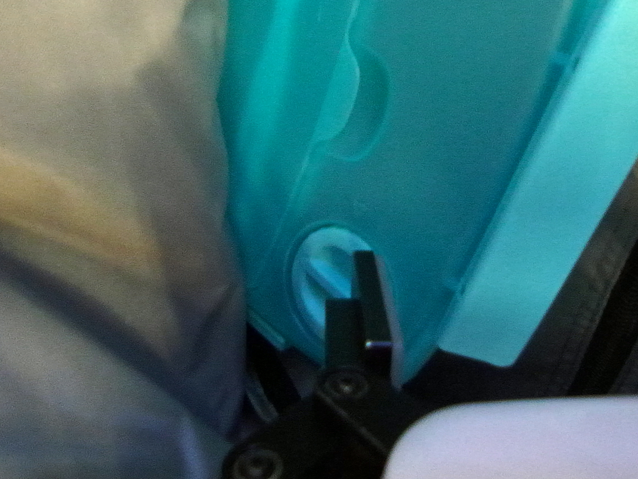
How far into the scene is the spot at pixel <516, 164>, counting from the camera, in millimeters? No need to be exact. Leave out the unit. 153
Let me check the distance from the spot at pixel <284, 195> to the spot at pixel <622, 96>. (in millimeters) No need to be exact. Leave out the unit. 108
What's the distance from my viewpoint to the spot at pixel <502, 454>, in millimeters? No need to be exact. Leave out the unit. 75
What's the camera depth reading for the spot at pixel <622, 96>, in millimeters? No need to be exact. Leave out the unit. 138
